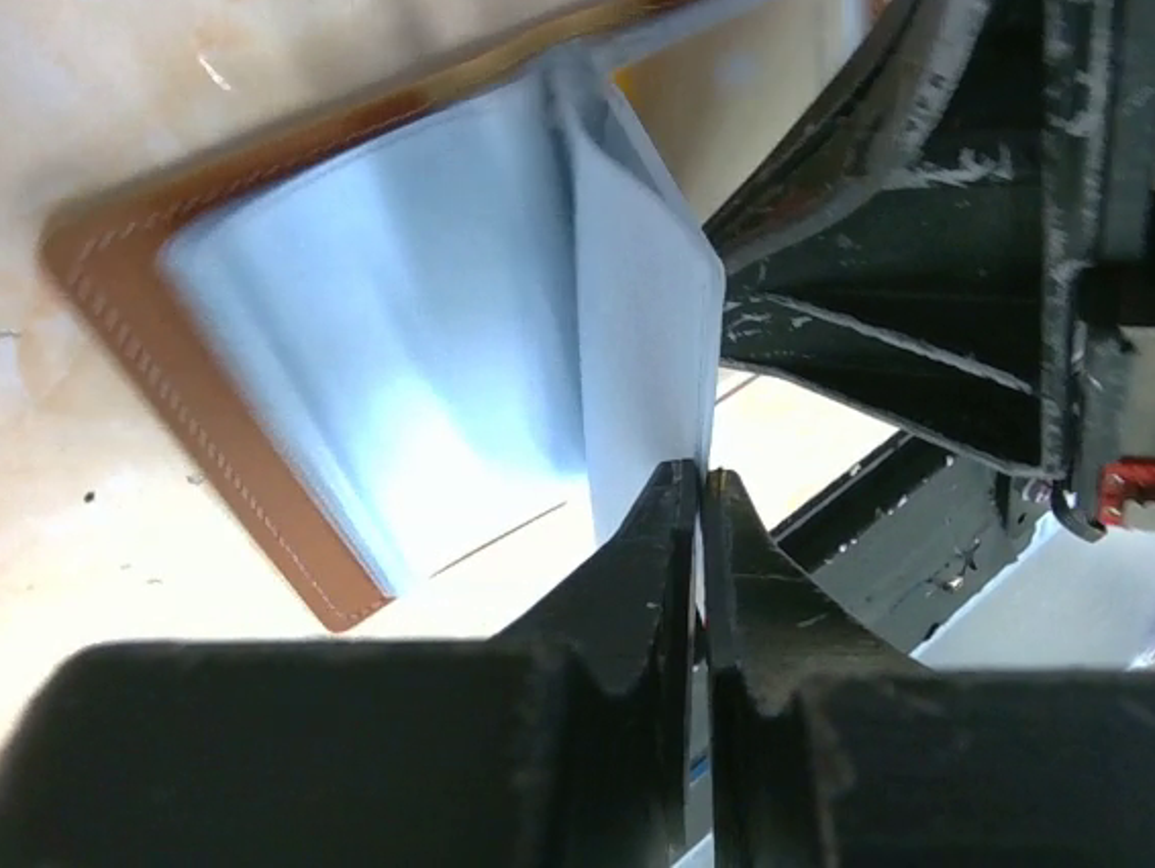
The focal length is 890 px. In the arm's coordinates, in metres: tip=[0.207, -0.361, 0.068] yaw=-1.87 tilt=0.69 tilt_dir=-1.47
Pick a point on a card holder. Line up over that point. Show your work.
Card holder: pixel (403, 297)
Where the gripper would land: (538, 349)
Error right in the picture ~ -0.026 m
Error up in the picture ~ 0.022 m
Picture right, in the arm's axes = (cos(yaw), sin(yaw)) = (cos(-1.87), sin(-1.87)) = (-0.295, -0.956)
Picture up, in the arm's axes = (-sin(yaw), cos(yaw)) = (0.956, -0.295)
Move = error right * picture right + error up * picture up = -0.026 * (-0.295, -0.956) + 0.022 * (0.956, -0.295) = (0.029, 0.018) m
New position = tip + move = (0.207, -0.361) + (0.029, 0.018) = (0.236, -0.343) m
Distance to move = sqrt(0.029**2 + 0.018**2) = 0.034 m
Lined up to begin with (within 0.02 m)? 0.034 >= 0.02, so no
